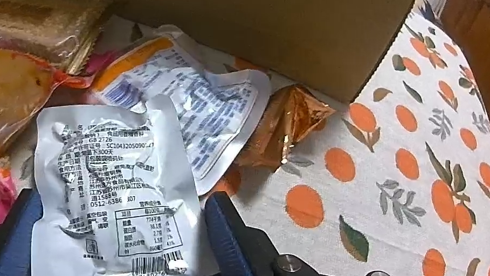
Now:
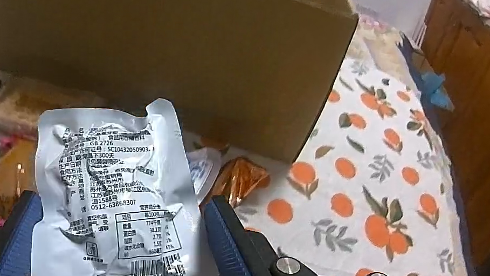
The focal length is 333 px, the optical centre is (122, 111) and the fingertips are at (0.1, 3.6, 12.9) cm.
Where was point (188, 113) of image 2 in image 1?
[219, 25]
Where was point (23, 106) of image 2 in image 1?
[2, 12]
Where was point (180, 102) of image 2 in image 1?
[208, 13]
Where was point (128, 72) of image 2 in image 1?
out of view
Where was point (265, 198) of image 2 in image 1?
[321, 146]
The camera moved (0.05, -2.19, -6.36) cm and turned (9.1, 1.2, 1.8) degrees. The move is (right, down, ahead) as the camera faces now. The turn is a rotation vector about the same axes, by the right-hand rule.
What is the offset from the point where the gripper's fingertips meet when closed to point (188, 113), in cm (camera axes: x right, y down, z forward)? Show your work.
Same point in image 1: (219, 25)
Lens distortion: too large to triangulate
Depth by eye ≈ 24.1 cm
Right of the camera = (x − centre x) × depth ÷ focal length = (188 − 122) × 24.1 ÷ 333 = 4.8 cm
Down from the camera = (y − centre y) × depth ÷ focal length = (113 − 111) × 24.1 ÷ 333 = 0.1 cm
From the fingertips = (right, down, depth) − fingertips = (4.8, 0.1, 24.1) − (0.1, 3.6, 12.9) = (4.7, -3.5, 11.2) cm
Between the fingers? no
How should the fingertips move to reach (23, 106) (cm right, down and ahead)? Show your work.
Same point in image 1: (2, 12)
Lens distortion: too large to triangulate
Depth by eye ≈ 24.6 cm
Right of the camera ≈ -7.6 cm
Down from the camera ≈ -0.4 cm
From the fingertips = (right, down, depth) − fingertips = (-7.6, -0.4, 24.6) − (0.1, 3.6, 12.9) = (-7.7, -4.0, 11.7) cm
Between the fingers? no
